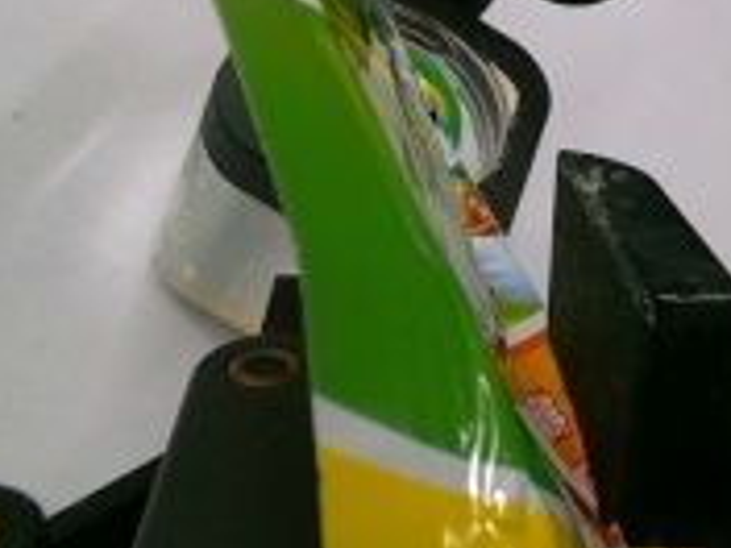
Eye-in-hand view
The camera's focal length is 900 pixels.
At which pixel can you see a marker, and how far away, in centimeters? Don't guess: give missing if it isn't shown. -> missing
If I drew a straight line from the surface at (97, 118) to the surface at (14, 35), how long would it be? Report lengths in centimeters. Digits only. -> 3.7
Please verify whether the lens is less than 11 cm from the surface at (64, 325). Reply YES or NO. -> NO
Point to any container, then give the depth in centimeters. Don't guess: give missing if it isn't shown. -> (209, 234), 22.0 cm
